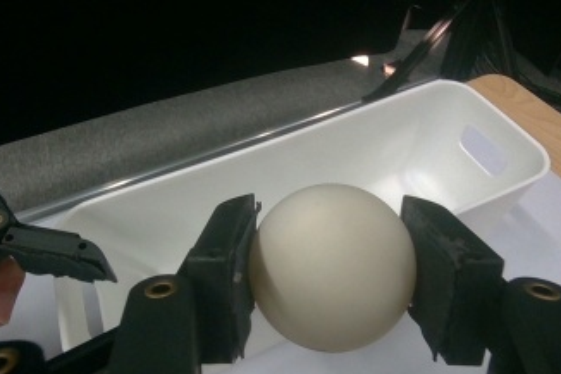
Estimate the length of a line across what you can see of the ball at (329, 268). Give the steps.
True span ≈ 3.7 cm
Endpoints: (250, 268), (415, 268)
Span in pixels = 415 - 250 = 165 px
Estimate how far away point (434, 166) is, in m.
0.309
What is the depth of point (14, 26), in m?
0.860
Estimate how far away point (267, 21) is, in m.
1.068
